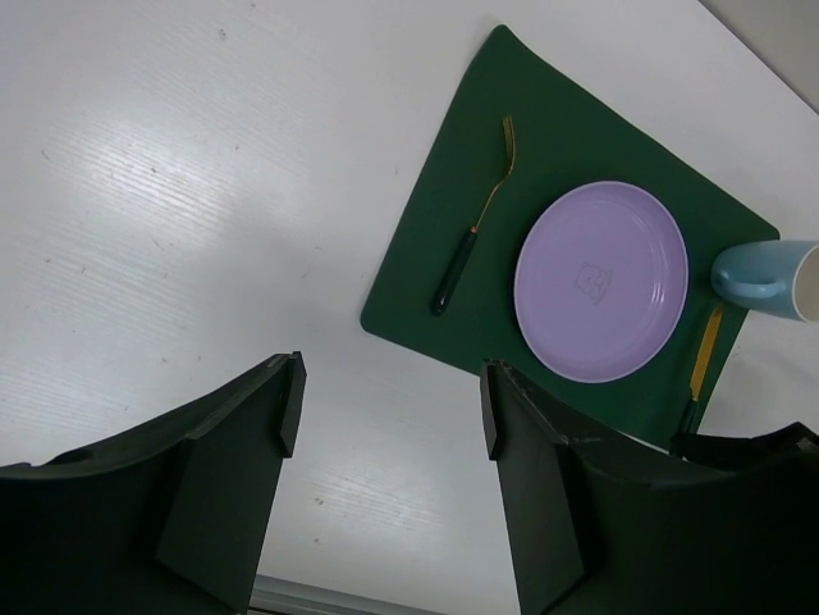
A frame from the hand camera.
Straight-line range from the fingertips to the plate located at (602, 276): 0.422 m.
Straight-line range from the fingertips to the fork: 0.327 m.
